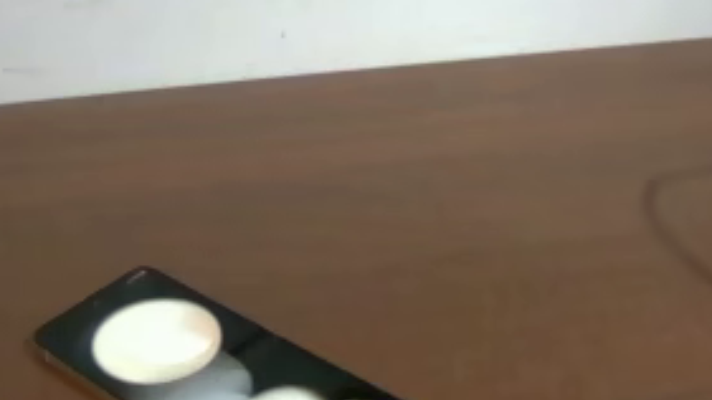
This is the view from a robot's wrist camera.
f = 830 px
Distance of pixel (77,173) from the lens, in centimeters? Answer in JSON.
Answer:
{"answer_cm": 50.2}
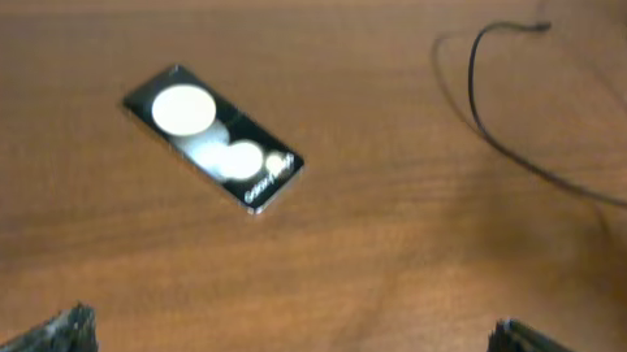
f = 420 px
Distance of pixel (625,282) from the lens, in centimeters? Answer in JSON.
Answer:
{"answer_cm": 37.4}
